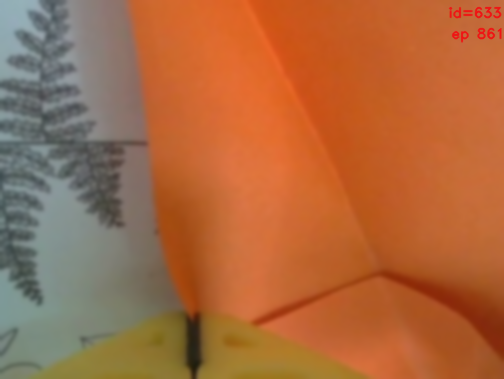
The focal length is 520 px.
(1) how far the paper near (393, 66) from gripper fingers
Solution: 0.062 m.
